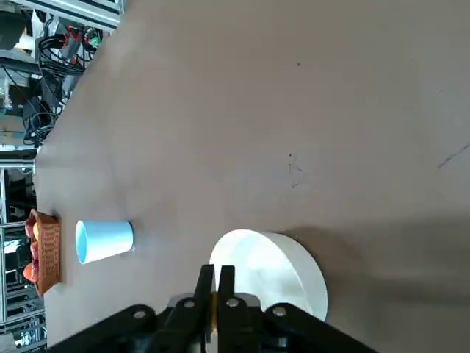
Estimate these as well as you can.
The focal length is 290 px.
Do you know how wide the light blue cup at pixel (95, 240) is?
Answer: About 0.062 meters.
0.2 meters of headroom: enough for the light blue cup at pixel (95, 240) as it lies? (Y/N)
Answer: Y.
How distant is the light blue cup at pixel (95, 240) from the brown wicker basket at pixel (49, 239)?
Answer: Somewhere around 0.676 meters.
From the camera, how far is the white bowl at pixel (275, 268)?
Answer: It's about 0.274 meters away.
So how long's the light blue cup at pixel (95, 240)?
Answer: 0.101 meters, roughly.
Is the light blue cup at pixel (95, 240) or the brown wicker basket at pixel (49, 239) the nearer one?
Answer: Closer: the light blue cup
